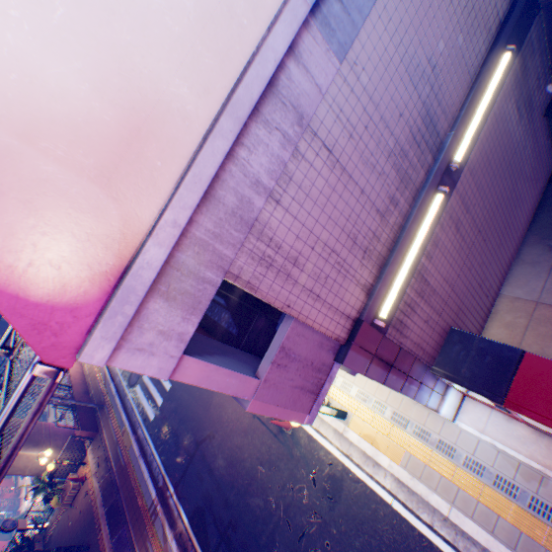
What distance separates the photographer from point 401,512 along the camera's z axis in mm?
6826

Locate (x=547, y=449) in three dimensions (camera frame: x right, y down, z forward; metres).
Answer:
(4.87, 3.12, 5.60)

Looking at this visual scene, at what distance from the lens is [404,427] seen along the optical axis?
289 inches

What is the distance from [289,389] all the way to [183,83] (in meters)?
3.33

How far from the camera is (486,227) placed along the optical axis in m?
6.13

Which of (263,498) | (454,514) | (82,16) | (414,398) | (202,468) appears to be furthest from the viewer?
(202,468)

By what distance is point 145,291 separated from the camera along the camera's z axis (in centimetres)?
248

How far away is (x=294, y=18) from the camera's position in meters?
2.75

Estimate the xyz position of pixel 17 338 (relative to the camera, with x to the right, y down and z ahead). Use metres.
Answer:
(-4.10, 0.99, 5.03)

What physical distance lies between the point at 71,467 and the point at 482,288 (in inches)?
852

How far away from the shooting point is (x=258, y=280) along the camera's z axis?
10.5 ft

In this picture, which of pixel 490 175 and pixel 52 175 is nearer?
pixel 52 175

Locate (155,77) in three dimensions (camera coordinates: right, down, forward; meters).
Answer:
(-0.87, -1.44, 2.31)

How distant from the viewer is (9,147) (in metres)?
1.93

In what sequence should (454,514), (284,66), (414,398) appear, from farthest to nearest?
(454,514) → (414,398) → (284,66)

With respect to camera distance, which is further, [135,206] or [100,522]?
[100,522]

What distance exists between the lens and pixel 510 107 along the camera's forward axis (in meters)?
5.66

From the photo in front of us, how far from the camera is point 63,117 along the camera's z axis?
2049 mm

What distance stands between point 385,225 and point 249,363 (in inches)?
102

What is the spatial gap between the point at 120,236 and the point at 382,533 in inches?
325

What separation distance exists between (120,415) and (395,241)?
699 inches

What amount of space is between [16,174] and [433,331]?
6086 millimetres

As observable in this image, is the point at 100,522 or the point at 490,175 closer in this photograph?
the point at 490,175
